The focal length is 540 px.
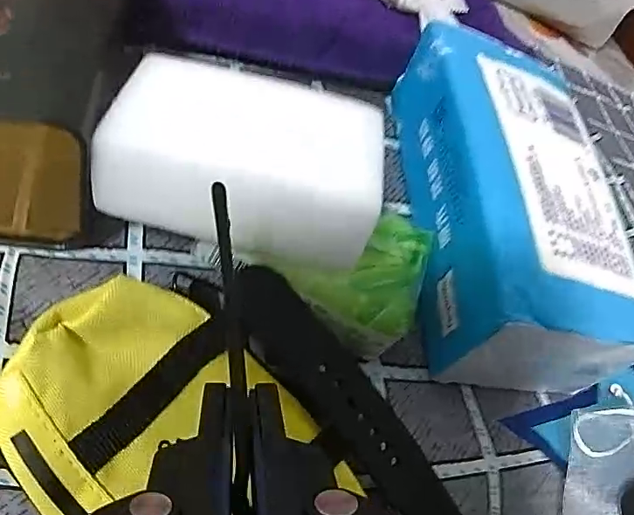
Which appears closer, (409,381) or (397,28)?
(409,381)

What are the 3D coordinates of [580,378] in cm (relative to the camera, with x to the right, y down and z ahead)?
(11.4, 5.0, 20.5)

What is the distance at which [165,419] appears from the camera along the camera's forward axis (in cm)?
13.3

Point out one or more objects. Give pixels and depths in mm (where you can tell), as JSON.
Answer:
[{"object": "wider black band", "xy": [359, 435]}, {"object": "yellow pouch", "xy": [106, 391], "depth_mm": 125}, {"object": "white foam block", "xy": [237, 164], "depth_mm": 138}, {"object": "green bag", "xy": [376, 278], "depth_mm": 182}]

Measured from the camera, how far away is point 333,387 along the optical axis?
15.4cm

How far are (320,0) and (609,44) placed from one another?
1.465 ft

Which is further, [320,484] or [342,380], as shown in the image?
[342,380]

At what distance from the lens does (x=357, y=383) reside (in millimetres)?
158

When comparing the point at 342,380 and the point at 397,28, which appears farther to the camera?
the point at 397,28

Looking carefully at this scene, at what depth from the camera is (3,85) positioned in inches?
4.65

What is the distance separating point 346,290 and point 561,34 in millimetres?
453

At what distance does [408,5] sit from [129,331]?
11.34 inches

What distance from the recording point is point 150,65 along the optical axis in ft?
0.502

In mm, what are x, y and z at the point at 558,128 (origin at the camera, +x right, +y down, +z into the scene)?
(111, -58, 222)

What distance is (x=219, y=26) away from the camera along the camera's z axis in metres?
0.230

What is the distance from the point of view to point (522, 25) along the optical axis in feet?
1.448

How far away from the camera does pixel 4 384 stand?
11.2 cm

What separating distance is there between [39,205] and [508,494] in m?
0.196
